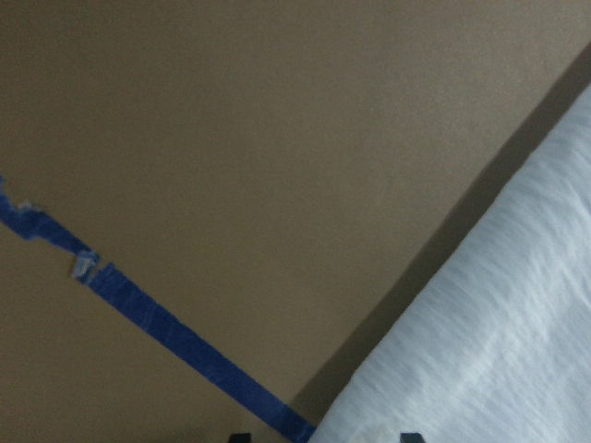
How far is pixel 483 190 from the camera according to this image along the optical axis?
17.0cm

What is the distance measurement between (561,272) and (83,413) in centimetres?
18.5

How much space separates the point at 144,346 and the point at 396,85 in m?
0.13

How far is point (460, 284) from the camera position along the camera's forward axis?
0.542 ft

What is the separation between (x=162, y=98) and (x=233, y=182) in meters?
0.03

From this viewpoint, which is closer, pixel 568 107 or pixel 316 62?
pixel 316 62

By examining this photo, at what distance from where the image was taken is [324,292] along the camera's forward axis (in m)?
0.16

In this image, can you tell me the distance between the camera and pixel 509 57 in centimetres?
16.3

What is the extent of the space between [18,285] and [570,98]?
21.3 cm

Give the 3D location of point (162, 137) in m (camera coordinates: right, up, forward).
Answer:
(-0.042, 0.027, 0.135)

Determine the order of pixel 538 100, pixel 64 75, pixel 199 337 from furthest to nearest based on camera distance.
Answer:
pixel 538 100
pixel 199 337
pixel 64 75

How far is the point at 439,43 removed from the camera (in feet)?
0.51

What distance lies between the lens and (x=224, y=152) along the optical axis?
0.461ft

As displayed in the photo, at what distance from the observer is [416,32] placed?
0.495ft

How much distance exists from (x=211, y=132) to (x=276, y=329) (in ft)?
0.24

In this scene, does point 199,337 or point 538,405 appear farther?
point 538,405

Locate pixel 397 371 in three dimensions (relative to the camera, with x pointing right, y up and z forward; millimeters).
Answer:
(38, -55, 161)

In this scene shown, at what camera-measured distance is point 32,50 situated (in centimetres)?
12.1

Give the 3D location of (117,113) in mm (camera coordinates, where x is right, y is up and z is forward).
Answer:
(-54, 34, 130)

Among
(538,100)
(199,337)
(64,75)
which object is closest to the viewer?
(64,75)

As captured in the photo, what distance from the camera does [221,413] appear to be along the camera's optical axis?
0.16 m

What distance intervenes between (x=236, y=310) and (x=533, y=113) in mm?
138
